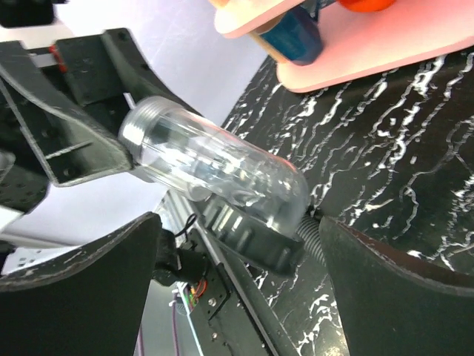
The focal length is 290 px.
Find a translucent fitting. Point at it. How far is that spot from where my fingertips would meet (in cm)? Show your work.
Where the fingertips would meet: pixel (236, 219), depth ≈ 14.9 cm
Translucent fitting: pixel (187, 153), depth ≈ 16.8 cm
Ahead = object depth - fingertip depth = 16.8 - 14.9 = 1.9 cm
Right of the fingertips ≈ -2.9 cm
Down from the fingertips ≈ -3.5 cm
Total distance = √(ahead² + right² + down²) = √(1.9² + (-2.9)² + (-3.5)²) = 4.9 cm
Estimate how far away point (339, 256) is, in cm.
11.9
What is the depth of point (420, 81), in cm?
39.5
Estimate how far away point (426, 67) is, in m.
0.395
